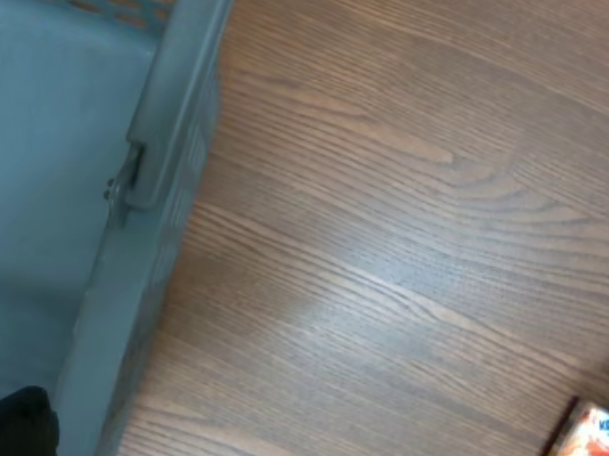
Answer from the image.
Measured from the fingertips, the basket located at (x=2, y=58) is 43.3 centimeters away.
